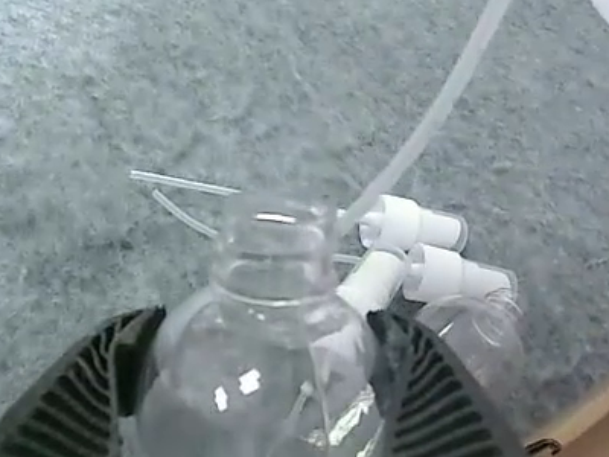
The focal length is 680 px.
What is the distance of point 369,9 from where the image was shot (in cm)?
39.2

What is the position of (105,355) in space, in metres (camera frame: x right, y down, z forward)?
(-0.031, 0.020, 0.109)

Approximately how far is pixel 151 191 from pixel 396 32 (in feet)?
0.62

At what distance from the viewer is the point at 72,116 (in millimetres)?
279

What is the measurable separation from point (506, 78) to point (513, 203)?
9.5 cm

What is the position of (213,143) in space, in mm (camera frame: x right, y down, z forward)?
(-39, -37, 296)

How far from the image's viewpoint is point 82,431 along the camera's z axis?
0.308 feet

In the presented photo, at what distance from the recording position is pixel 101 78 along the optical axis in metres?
0.29

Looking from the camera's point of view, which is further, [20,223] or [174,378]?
[20,223]

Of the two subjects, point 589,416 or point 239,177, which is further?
point 239,177

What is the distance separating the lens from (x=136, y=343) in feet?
0.38

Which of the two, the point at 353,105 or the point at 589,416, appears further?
the point at 353,105

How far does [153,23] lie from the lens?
1.063 ft

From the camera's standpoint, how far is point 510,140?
368 mm

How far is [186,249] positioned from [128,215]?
0.084ft

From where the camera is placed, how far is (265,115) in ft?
1.04

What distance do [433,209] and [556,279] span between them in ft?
0.22

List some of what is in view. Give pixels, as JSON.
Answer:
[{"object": "clear bottle", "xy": [251, 409]}]
